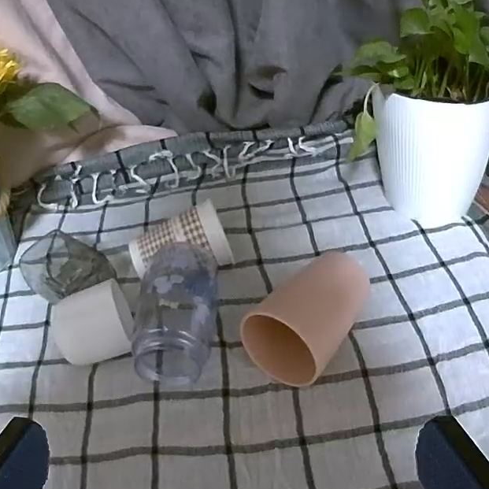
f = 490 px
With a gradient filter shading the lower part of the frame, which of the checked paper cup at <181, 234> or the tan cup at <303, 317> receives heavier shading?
the tan cup
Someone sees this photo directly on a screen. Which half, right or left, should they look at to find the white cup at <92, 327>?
left
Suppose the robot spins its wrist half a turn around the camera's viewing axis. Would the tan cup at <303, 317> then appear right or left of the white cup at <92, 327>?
left
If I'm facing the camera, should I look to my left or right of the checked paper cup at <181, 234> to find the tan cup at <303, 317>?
left
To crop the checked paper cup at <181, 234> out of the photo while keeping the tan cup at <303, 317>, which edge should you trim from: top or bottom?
top
